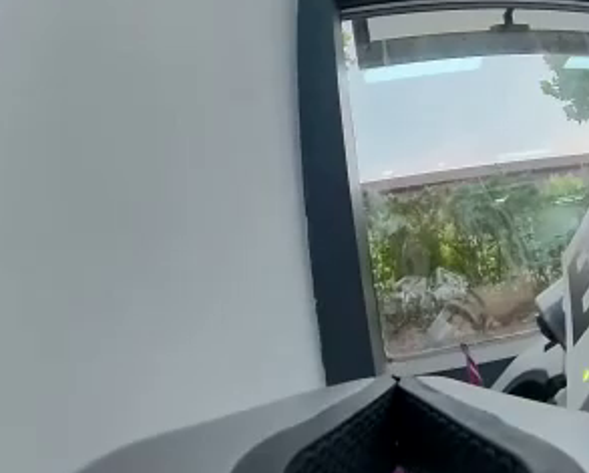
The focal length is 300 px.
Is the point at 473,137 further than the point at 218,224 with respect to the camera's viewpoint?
Yes

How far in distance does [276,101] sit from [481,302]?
0.335 meters

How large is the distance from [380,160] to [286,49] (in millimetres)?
198

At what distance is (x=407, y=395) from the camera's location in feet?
0.296

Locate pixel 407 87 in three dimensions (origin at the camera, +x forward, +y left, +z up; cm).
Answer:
(40.9, -16.0, 22.9)

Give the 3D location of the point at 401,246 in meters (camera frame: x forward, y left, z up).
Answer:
(0.380, -0.138, -0.014)

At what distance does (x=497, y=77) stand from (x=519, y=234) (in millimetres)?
257

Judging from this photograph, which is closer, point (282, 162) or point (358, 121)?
point (282, 162)

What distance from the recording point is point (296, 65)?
0.993ft

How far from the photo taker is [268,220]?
207mm

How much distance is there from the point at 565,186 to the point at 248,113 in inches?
16.82

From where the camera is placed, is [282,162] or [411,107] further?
[411,107]

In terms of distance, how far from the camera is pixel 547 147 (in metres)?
0.329

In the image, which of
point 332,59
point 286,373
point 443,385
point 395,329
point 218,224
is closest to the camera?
point 443,385

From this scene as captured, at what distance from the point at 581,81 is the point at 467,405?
1.874 feet

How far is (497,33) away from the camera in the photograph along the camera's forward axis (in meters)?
0.374

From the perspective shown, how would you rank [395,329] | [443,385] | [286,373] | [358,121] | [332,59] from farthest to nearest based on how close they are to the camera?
[358,121]
[395,329]
[332,59]
[286,373]
[443,385]

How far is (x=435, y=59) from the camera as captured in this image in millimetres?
402

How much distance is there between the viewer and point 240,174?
0.181 m

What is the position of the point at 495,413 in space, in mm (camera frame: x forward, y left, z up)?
(61, -49, -48)

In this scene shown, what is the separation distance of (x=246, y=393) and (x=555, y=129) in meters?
0.506

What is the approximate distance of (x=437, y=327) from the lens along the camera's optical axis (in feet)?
1.135

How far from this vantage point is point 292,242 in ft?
0.782
